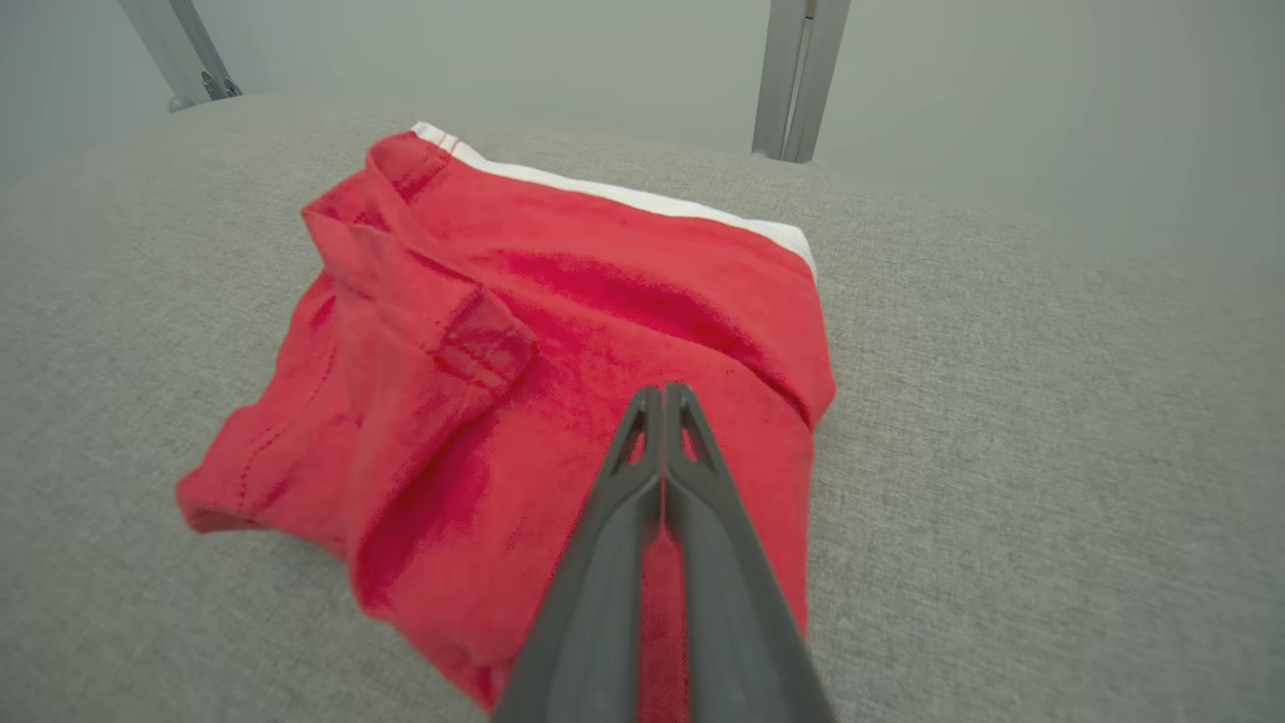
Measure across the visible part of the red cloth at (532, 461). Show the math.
Physical size ≈ 14.1 cm
Endpoints: (439, 667), (647, 211)
Apparent size = √((647 − 439)² + (667 − 211)²) = 501 px
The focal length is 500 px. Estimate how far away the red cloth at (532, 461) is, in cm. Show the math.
Distance from the camera = focal length × physical size ÷ apparent size = 500 × 14.1 ÷ 501 = 14.1 cm
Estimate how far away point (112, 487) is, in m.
0.158
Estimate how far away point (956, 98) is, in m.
0.489
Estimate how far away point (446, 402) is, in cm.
10.0
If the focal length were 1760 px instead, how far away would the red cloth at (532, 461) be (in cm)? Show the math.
Distance from the camera = focal length × physical size ÷ apparent size = 1760 × 14.1 ÷ 501 = 49.5 cm
